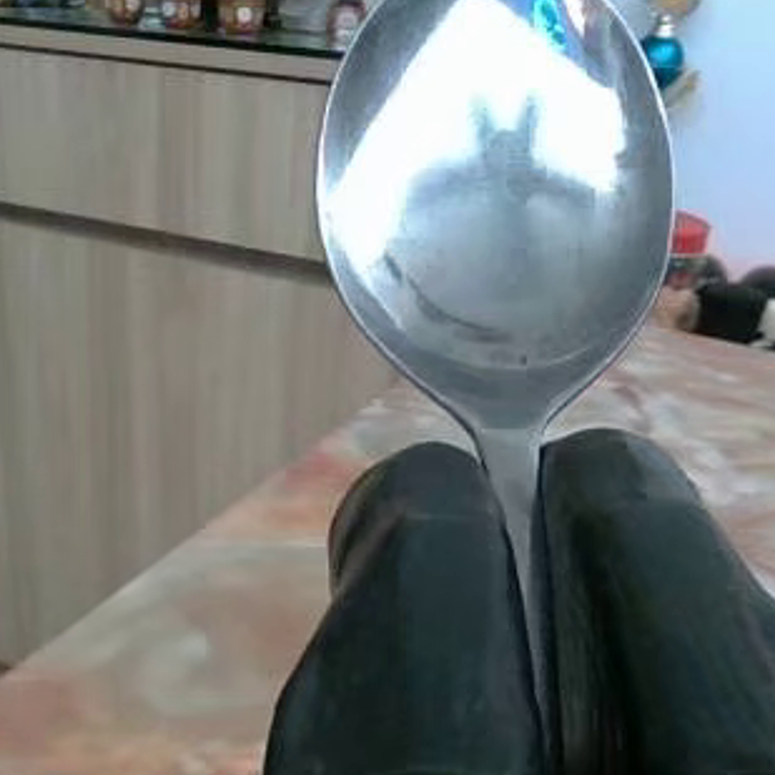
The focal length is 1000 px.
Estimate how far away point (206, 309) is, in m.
0.96
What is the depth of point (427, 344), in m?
0.11
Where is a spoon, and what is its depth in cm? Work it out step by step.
Location: (502, 161)
Opposite edges: (329, 264), (624, 348)
Apparent size = sqrt((624 - 329)**2 + (348 - 264)**2) = 307 px
True size ~ 3.5 cm
Distance = focal length * true size / apparent size = 1000 * 3.5 / 307 = 11.4 cm
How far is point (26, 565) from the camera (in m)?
1.21
